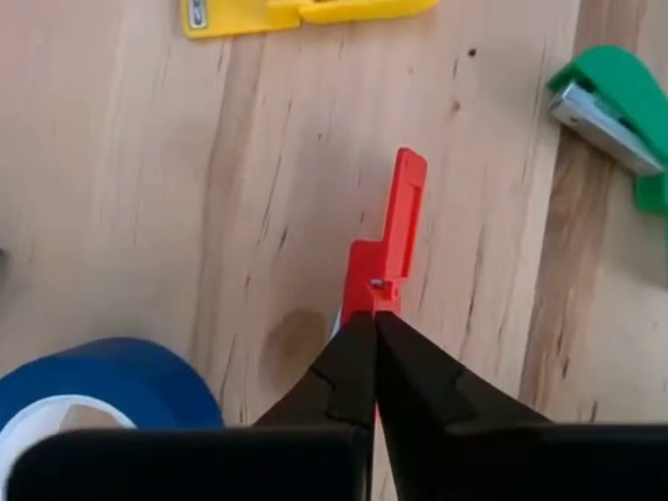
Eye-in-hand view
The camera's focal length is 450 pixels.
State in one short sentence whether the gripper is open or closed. The gripper looks closed, or nearly so.
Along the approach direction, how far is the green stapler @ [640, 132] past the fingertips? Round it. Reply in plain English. In the gripper's forward direction, the gap from the tips to the green stapler @ [640, 132] measures 2 centimetres.
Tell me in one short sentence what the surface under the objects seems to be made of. The surface seems to be made of wood.
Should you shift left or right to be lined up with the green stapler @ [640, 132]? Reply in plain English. With the gripper as reference, the green stapler @ [640, 132] sits to the right.
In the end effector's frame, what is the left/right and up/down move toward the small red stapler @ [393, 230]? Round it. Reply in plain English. You point straight at the small red stapler @ [393, 230] after moving 0 centimetres right and 2 centimetres up.
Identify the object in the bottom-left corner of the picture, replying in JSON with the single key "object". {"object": "roll of blue tape"}
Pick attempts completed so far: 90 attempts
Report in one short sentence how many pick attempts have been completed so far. So far, 90 pick attempts have been completed.
